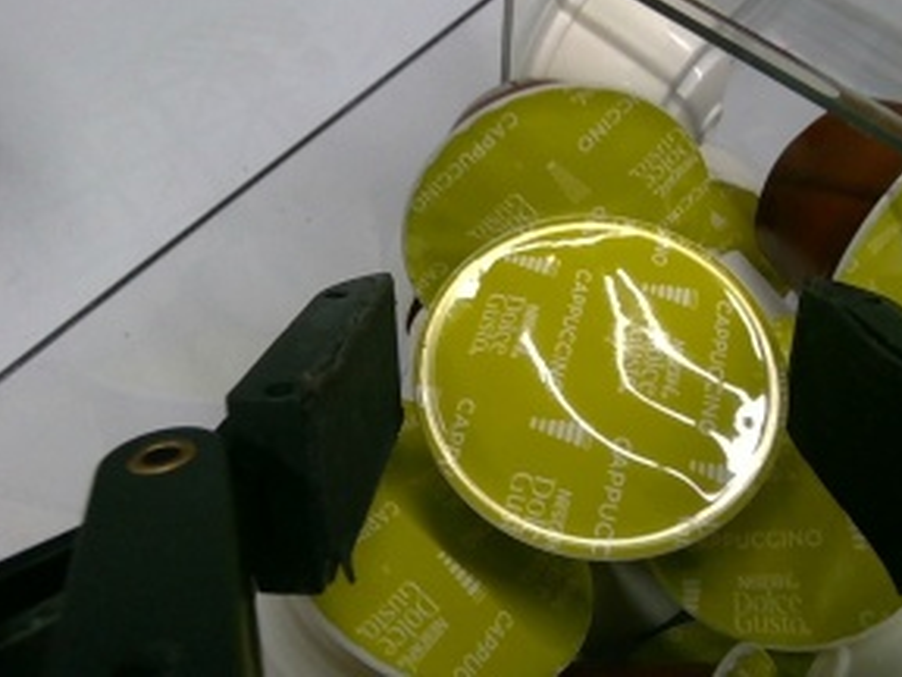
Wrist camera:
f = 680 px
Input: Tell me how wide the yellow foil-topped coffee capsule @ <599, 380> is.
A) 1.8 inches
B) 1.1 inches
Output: A) 1.8 inches
